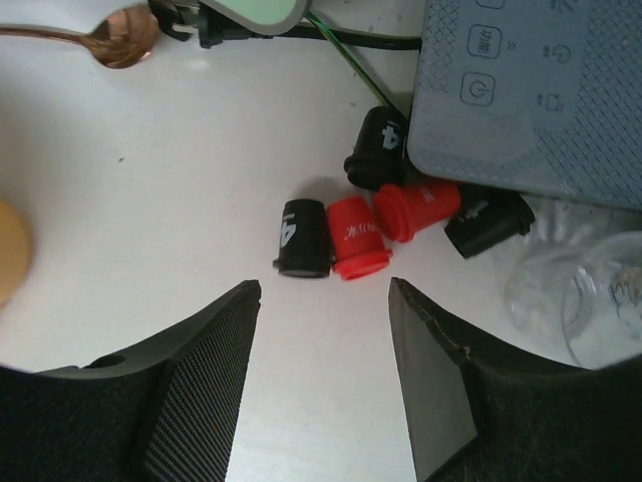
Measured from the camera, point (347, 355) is 9.7 inches away.
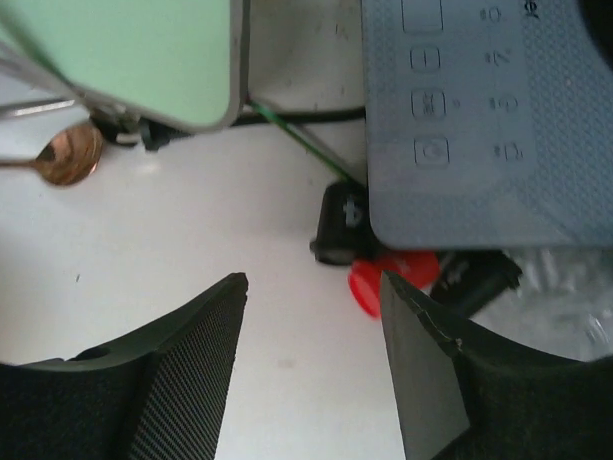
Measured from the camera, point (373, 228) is 7.4 inches away.
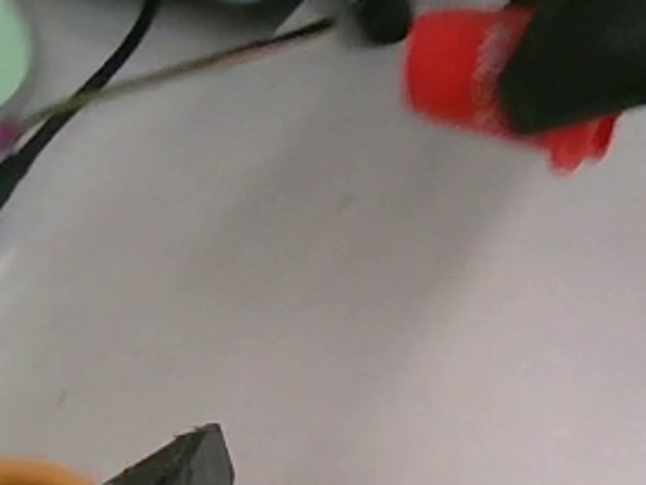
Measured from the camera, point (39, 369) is 14.3 inches away.
